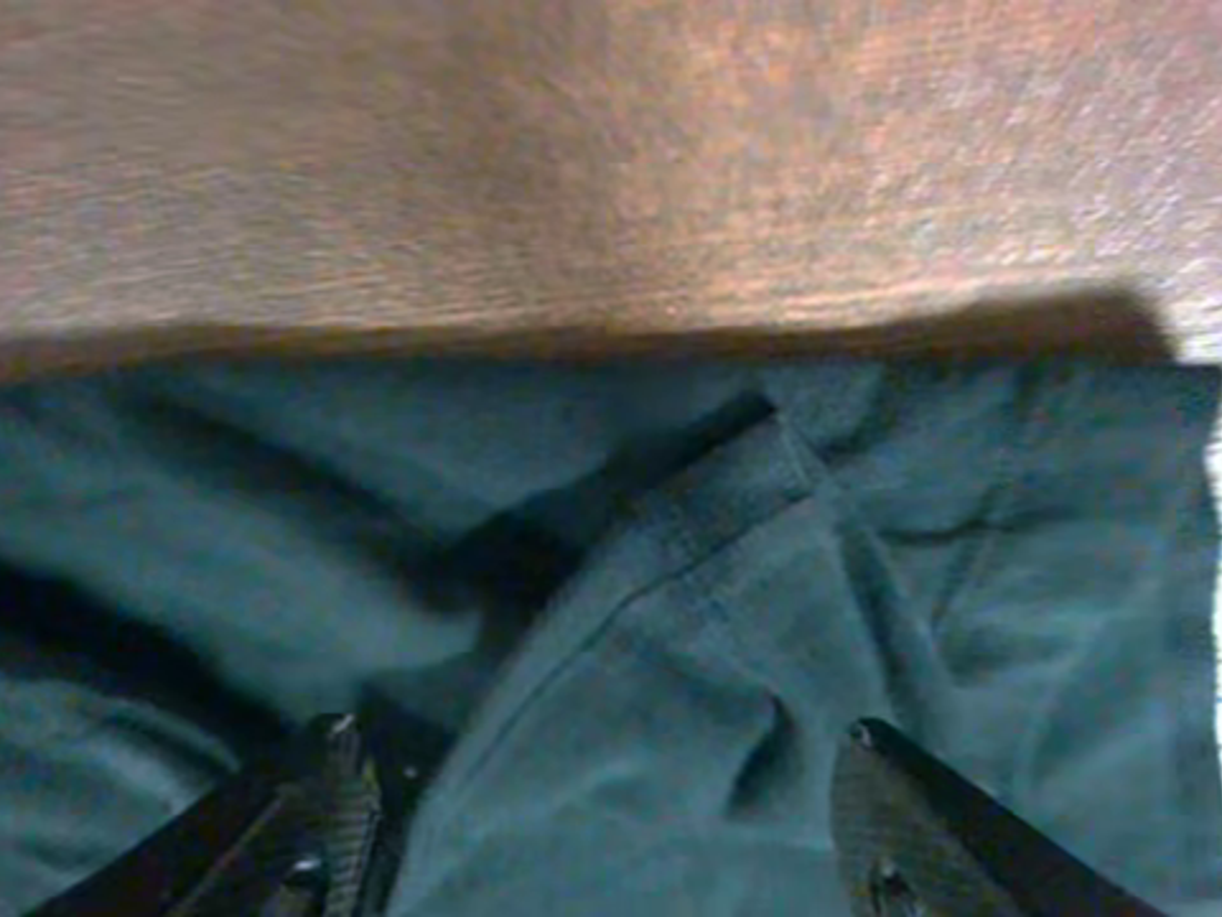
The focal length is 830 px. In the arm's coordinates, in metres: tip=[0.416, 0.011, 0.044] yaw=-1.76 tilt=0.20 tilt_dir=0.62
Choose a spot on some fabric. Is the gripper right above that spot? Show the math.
Fabric: pixel (614, 571)
Where the gripper would land: (640, 581)
Error right in the picture ≈ -0.004 m
Error up in the picture ≈ 0.001 m
Picture right, in the arm's axes = (cos(yaw), sin(yaw)) = (cos(-1.76), sin(-1.76)) = (-0.188, -0.982)
Picture up, in the arm's axes = (-sin(yaw), cos(yaw)) = (0.982, -0.188)
Move = error right · picture right + error up · picture up = -0.004 · (-0.188, -0.982) + 0.001 · (0.982, -0.188) = (0.002, 0.004) m
New position = tip + move = (0.416, 0.011) + (0.002, 0.004) = (0.418, 0.015) m
Length of the move = √(0.002² + 0.004²) = 0.004 m
Lined up (within 0.02 m)? 0.004 < 0.02, so yes
